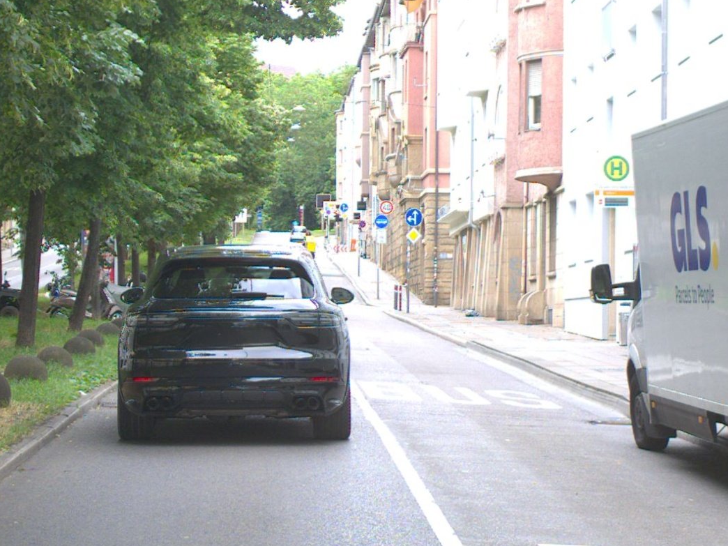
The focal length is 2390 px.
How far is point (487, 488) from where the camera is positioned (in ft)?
56.0

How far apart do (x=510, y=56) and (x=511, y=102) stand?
4.35ft

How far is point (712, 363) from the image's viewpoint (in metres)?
17.6

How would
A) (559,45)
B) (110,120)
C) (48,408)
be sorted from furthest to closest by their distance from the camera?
1. (559,45)
2. (110,120)
3. (48,408)

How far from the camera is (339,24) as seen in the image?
34.9 meters

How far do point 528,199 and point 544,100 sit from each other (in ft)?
21.4

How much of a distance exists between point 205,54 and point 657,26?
27.7 feet

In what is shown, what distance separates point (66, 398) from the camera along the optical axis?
24.0 m

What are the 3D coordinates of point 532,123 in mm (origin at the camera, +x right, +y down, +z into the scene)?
(4652, -4104, 66245)

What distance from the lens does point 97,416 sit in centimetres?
2340

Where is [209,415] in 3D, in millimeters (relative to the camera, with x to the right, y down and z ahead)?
(-1234, 1131, 19049)

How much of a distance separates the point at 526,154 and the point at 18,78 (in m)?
47.0

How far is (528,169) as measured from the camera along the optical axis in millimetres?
66503

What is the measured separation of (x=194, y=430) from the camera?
19.8m

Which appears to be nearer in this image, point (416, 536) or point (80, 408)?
point (416, 536)

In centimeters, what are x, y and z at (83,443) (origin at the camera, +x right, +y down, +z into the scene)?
(-242, 146, 2055)

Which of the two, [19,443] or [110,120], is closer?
[19,443]

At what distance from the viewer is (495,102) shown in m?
74.3

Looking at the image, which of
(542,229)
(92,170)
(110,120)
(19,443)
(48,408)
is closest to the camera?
(19,443)

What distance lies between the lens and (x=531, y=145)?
217 feet

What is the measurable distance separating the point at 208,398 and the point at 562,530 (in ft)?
16.9

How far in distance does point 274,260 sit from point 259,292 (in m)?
0.35

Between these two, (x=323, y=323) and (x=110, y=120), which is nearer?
(x=323, y=323)
